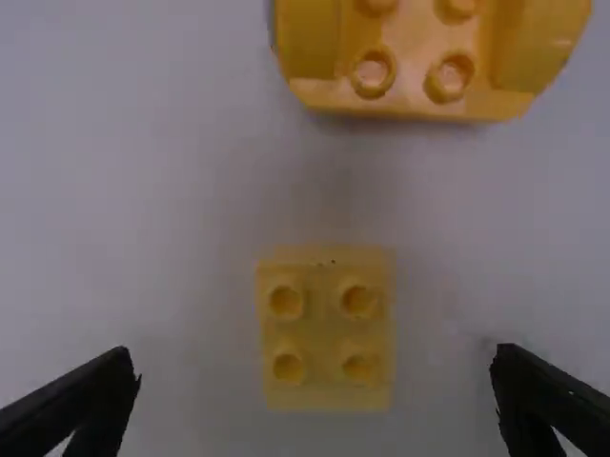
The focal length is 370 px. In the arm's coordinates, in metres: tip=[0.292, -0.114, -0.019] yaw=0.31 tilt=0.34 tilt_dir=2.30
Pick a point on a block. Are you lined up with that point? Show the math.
Block: pixel (324, 328)
Spot straight below the gripper: (315, 367)
Gap right in the image ≈ 0.002 m
Gap up in the image ≈ 0.011 m
Image right, in the arm's axes = (cos(yaw), sin(yaw)) = (cos(0.31), sin(0.31)) = (0.952, 0.305)
Image up, in the arm's axes = (-sin(yaw), cos(yaw)) = (-0.305, 0.952)
Move = gap right × image right + gap up × image up = 0.002 × (0.952, 0.305) + 0.011 × (-0.305, 0.952) = (-0.001, 0.011) m
Target = tip + move = (0.292, -0.114) + (-0.001, 0.011) = (0.291, -0.103) m
Length of the move = √((-0.001)² + 0.011²) = 0.011 m
Lined up (within 0.02 m)? 0.011 < 0.02, so yes
